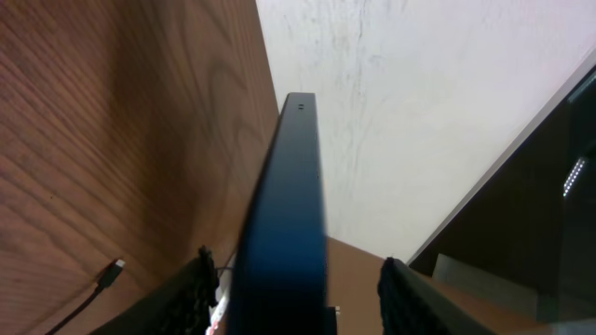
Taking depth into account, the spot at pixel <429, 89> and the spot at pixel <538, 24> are 12 cm apart.
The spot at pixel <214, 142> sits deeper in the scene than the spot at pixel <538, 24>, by 14 cm.
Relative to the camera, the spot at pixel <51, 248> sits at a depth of 25 cm.
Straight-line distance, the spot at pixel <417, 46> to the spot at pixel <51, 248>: 40 cm.
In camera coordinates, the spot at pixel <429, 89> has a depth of 37 cm.
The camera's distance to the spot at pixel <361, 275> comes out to 93 cm.
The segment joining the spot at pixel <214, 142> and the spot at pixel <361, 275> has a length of 71 cm.
